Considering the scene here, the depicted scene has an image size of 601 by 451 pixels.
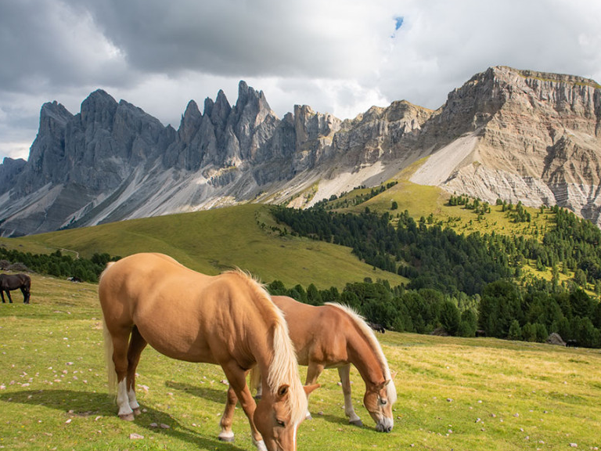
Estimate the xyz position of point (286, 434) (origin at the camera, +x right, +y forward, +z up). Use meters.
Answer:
(-0.30, 9.13, -4.64)

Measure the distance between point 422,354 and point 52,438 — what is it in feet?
99.7

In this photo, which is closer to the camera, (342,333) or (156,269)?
(156,269)

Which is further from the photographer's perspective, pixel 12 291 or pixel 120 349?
pixel 12 291

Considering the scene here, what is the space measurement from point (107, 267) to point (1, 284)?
32.3 m

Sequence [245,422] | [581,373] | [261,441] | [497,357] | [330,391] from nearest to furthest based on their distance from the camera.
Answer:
[261,441] < [245,422] < [330,391] < [581,373] < [497,357]

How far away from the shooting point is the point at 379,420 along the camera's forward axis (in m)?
13.8

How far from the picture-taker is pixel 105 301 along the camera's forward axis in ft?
38.6

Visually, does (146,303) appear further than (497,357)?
No

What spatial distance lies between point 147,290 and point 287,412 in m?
5.00

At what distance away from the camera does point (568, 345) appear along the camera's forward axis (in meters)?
78.4

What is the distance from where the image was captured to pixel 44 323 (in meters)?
28.9

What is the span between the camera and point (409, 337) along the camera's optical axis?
202ft

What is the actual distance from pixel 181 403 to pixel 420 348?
29.9m

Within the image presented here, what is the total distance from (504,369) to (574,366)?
961 centimetres

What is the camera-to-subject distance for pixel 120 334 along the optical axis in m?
11.6

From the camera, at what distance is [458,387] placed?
78.2 feet

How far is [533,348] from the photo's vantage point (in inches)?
2268

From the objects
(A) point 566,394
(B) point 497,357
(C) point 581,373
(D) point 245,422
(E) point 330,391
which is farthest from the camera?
(B) point 497,357

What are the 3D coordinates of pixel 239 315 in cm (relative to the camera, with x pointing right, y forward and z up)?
(-149, 1006, -221)

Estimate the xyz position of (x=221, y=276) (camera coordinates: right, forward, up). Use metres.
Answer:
(-2.11, 11.13, -1.37)

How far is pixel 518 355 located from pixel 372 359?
35.4 meters

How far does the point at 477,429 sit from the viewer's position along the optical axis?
51.0ft
